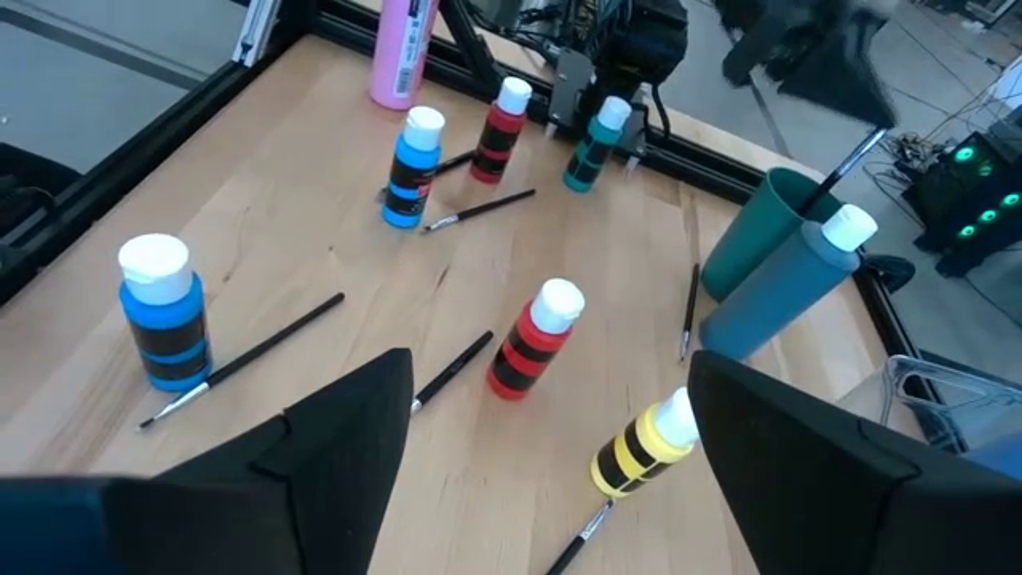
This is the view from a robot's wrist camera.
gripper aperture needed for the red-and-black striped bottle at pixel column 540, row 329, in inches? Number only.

1.2

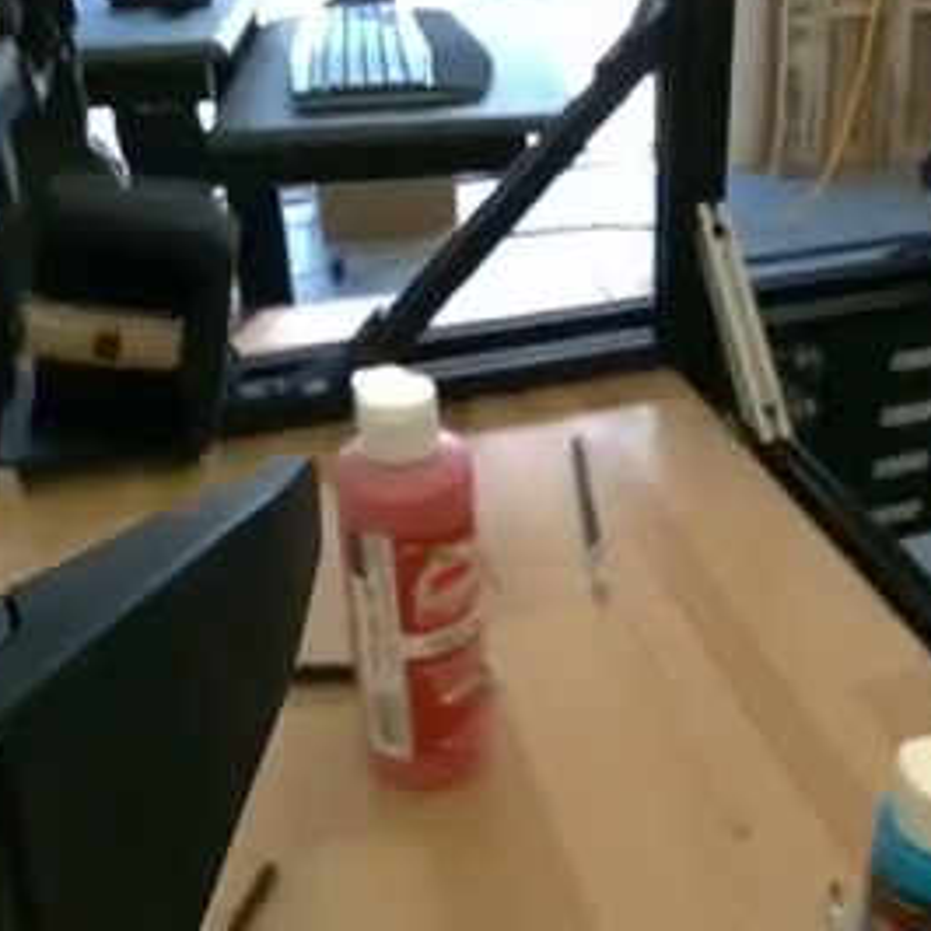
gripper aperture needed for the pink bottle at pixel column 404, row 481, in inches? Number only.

1.8

